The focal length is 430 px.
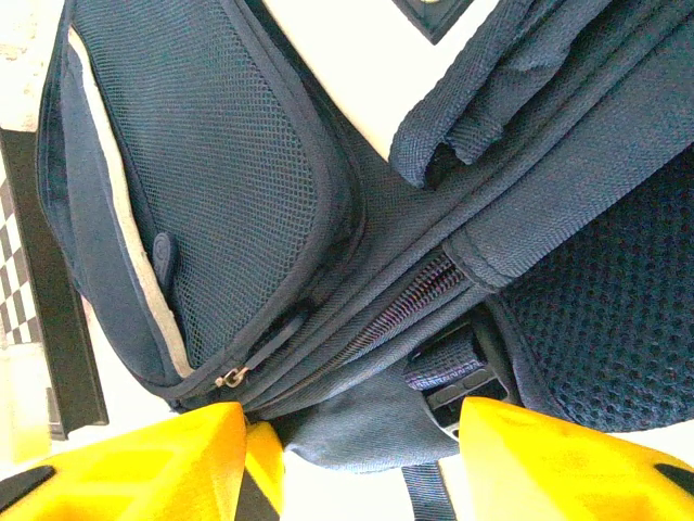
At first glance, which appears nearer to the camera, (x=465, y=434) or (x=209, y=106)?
(x=465, y=434)

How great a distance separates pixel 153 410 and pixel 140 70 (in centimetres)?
32.2

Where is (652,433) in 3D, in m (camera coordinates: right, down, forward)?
(0.103, 0.059, 0.142)

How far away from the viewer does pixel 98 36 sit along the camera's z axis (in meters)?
0.199

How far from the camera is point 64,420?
44.4cm

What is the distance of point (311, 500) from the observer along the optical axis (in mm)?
260

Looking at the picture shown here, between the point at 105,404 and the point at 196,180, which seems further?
the point at 105,404

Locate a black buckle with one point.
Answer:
(457, 380)

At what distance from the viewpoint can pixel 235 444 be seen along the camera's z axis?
3.46 inches

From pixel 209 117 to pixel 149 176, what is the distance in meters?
0.050

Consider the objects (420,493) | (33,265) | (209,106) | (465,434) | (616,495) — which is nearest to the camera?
(616,495)

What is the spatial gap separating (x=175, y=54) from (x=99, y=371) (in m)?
0.429

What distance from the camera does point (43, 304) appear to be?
0.455 m

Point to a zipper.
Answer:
(407,305)

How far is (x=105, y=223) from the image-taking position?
0.650ft

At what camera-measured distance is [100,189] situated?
0.655 feet

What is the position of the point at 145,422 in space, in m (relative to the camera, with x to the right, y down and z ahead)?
(-0.198, 0.158, 0.408)

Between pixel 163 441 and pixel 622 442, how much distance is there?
78mm

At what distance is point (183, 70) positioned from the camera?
0.524 ft
